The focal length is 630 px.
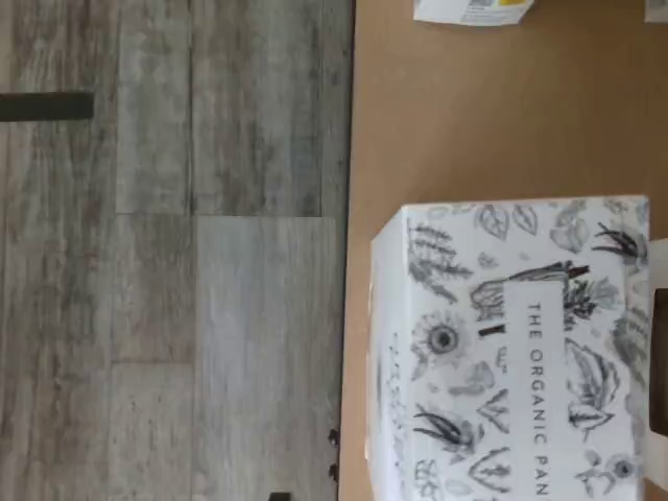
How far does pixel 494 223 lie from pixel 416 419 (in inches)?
2.13

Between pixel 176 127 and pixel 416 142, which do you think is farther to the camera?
pixel 176 127

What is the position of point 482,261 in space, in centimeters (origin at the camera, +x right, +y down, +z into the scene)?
(3.6, 0.0, 16.1)

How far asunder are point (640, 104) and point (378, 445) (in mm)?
239

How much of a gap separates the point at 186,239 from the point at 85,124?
0.329 feet

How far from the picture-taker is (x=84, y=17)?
420 millimetres

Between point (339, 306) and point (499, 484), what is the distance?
0.877 ft

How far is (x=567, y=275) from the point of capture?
0.523 feet

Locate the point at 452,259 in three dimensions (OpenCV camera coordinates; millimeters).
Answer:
(28, -1, 162)

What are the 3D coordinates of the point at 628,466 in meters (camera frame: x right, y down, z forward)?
(0.069, 0.049, 0.154)

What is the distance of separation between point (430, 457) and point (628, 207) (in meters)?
0.081

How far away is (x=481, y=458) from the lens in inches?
6.19

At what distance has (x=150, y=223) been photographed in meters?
0.416

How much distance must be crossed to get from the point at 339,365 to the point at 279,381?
41mm

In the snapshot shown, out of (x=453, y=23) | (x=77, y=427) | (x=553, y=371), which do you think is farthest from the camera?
(x=77, y=427)

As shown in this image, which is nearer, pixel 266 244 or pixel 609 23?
pixel 609 23

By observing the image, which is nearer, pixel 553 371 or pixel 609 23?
pixel 553 371

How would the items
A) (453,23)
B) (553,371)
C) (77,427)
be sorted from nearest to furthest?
1. (553,371)
2. (453,23)
3. (77,427)

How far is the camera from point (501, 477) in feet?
0.512

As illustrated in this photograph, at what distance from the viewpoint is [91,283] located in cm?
41.4

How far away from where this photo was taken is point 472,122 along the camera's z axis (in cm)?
34.5

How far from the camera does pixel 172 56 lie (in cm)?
42.0

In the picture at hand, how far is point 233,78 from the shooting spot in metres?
0.421
